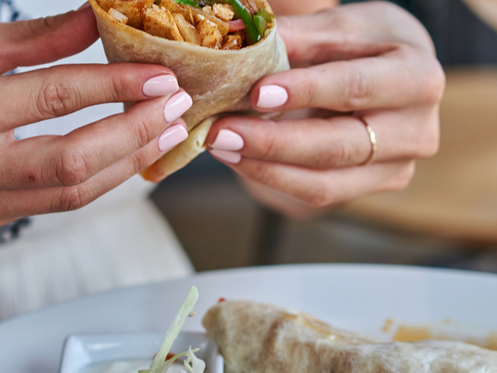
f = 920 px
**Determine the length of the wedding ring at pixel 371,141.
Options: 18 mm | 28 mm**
18 mm

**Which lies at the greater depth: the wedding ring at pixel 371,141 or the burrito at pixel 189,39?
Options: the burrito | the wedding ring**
the wedding ring

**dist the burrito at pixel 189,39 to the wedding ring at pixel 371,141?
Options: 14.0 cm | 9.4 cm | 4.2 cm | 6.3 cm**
9.4 cm

